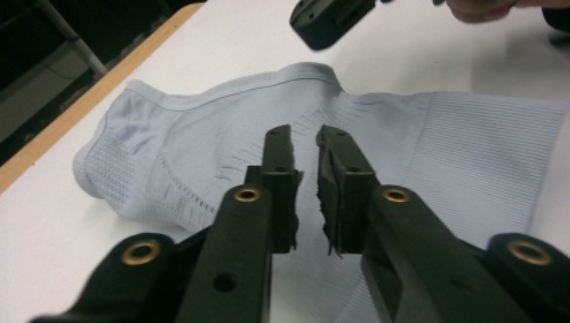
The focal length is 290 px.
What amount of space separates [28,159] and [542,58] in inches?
21.09

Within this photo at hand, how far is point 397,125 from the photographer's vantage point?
17.8cm

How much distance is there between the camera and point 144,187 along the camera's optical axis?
0.198 meters

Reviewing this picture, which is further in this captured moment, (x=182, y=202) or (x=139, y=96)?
(x=139, y=96)

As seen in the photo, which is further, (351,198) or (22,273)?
(22,273)

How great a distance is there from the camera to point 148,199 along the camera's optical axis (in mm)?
190

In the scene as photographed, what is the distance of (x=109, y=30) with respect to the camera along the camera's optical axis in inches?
79.22

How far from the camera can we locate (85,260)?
21.1cm

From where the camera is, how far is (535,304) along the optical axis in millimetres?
50

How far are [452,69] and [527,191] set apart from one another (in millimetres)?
136

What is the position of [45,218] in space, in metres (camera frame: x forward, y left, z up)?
(0.251, 0.208, -0.049)

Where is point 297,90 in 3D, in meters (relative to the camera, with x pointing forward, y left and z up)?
(0.201, -0.009, 0.049)

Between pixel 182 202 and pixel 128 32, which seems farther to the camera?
pixel 128 32

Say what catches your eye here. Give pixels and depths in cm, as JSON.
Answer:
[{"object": "sock", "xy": [167, 144], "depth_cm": 21.5}]

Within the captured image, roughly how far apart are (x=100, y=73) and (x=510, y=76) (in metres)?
1.812

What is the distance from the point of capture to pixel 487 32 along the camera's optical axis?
254mm

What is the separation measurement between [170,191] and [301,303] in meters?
0.103

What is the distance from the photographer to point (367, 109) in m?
0.191
